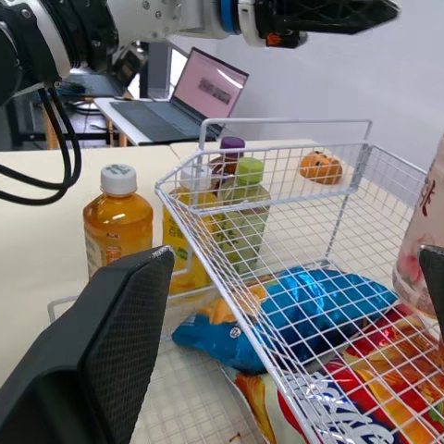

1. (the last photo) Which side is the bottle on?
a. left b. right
a
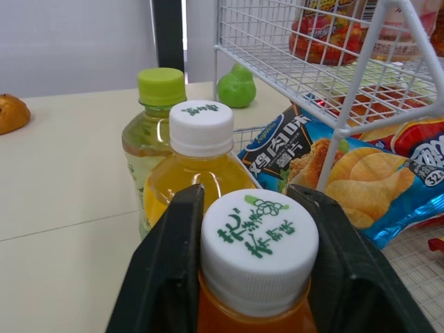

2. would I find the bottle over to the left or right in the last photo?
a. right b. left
b
